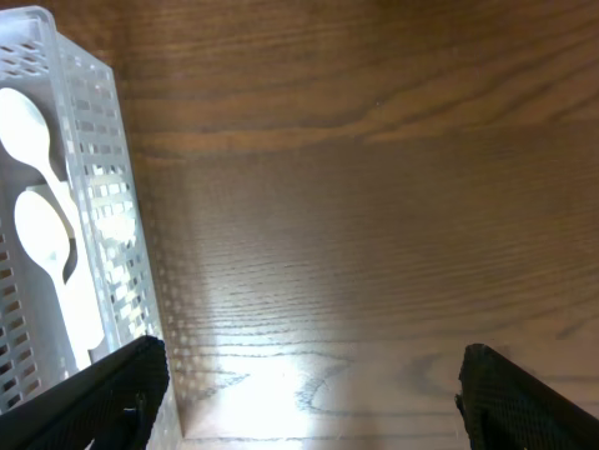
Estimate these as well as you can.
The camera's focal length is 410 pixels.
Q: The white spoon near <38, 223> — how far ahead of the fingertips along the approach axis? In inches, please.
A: 8 inches
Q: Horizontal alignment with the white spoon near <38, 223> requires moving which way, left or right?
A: left
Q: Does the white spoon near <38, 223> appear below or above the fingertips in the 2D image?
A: above
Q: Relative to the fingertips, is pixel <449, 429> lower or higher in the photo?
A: lower
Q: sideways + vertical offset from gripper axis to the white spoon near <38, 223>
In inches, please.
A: left: 8 inches; down: 2 inches
